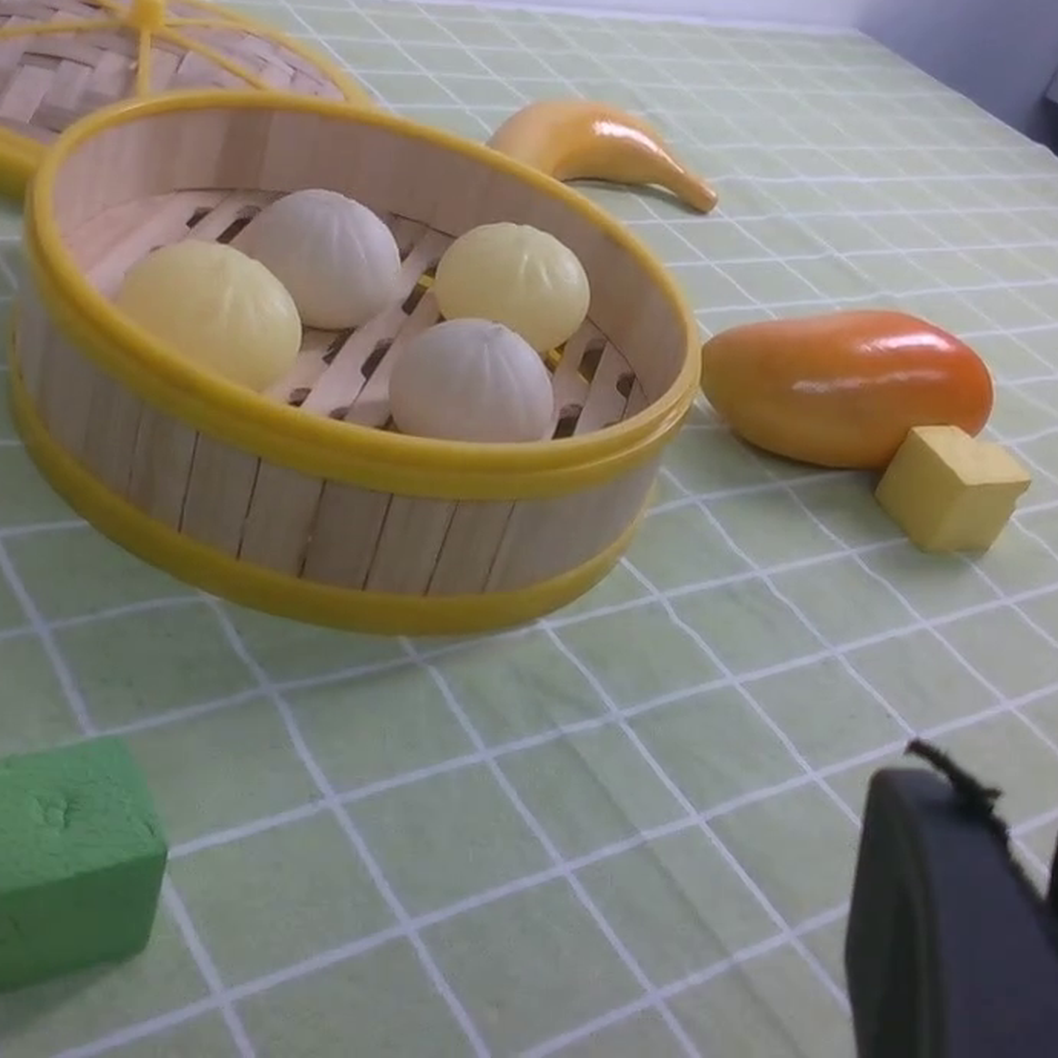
Based on the photo, is the steamer basket near x=361, y=526 too wide to grip with fingers that open to 30 centimetres? Return a boolean. false
Locate the banana near x=578, y=140 first; is the steamer basket near x=361, y=526 on its left or right side in the image? left
Taking the steamer basket near x=361, y=526 as the starting point, is the banana near x=578, y=140 up or down in the frame? up
which direction in depth does the steamer basket near x=361, y=526 travel to get to the banana near x=578, y=140: farther from the camera or closer to it? farther
